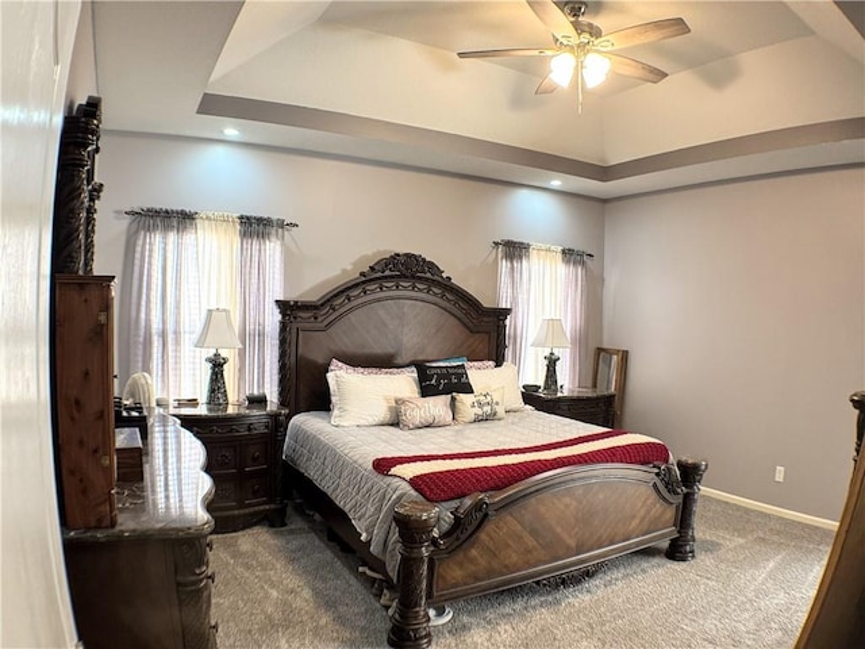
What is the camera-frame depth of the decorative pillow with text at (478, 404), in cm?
439.6
